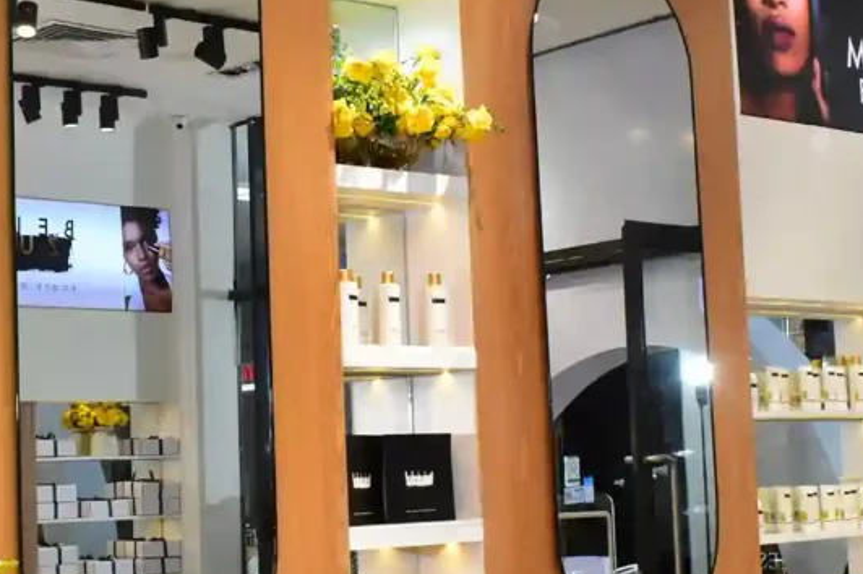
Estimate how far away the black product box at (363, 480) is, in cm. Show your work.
Edges: (365, 435), (365, 525)
Physical span ≈ 23.6 cm
Apparent span = 525 - 435 = 90 px
Focal length ≈ 1900 px
Depth = focal length · physical span / apparent span = 1900 · 23.6 / 90 = 498.2 cm
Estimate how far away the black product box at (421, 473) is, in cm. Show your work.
Edges: (416, 434), (416, 523)
Physical span ≈ 24.0 cm
Apparent span = 523 - 434 = 89 px
Depth = focal length · physical span / apparent span = 1900 · 24.0 / 89 = 512.4 cm
